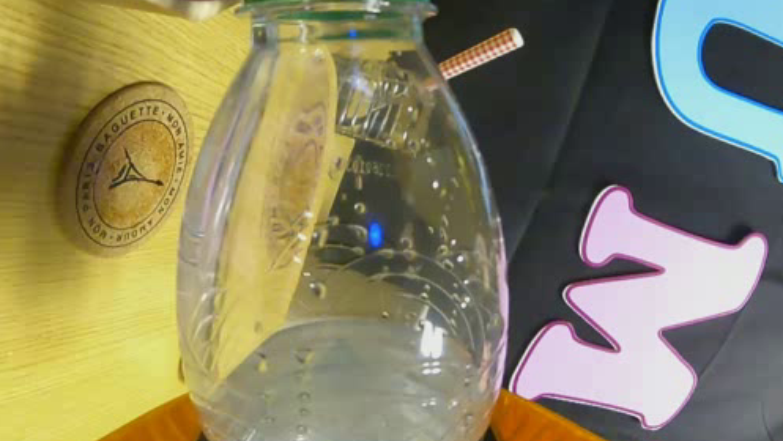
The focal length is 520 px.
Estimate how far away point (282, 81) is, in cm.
8.1
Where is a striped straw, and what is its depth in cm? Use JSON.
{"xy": [481, 51], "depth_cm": 31.8}
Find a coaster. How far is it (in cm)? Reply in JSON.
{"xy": [128, 167], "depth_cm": 24.0}
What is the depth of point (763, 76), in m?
0.543
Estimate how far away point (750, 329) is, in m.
0.534
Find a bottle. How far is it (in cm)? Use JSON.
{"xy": [341, 243], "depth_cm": 7.9}
